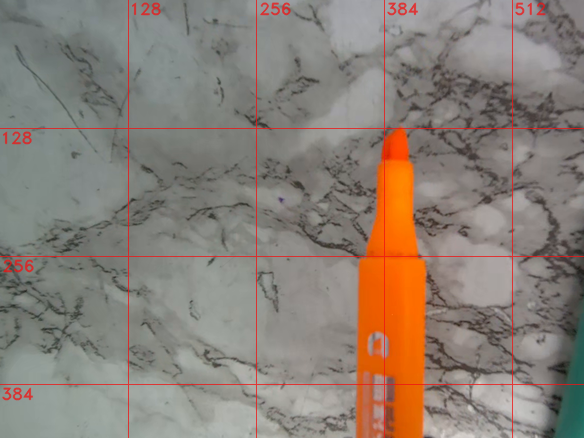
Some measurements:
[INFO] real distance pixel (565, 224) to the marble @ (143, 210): 16.7 cm.
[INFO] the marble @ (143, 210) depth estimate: 17.3 cm.
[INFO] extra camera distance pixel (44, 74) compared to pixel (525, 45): 9.4 cm.
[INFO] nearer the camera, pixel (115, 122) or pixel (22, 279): Pixel (115, 122).
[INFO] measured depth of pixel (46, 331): 20.2 cm.
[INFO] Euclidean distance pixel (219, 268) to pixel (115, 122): 7.5 cm.
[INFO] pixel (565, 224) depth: 9.4 cm.
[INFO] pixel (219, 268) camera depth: 15.5 cm.
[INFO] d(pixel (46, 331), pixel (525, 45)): 23.9 cm.
